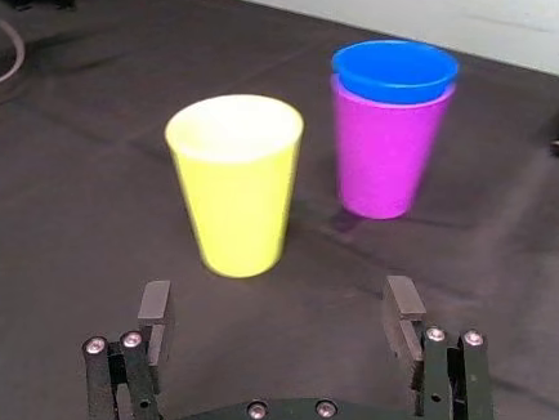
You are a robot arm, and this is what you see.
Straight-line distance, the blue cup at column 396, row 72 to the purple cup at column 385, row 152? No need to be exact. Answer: 0.06 m
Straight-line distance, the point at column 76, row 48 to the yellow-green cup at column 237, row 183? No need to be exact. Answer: 0.42 m
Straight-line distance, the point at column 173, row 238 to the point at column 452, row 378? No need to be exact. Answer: 0.19 m
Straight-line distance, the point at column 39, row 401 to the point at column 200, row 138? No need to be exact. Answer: 0.14 m
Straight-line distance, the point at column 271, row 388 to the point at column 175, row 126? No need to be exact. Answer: 0.13 m
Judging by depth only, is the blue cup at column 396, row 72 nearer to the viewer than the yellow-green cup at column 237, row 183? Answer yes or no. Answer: No
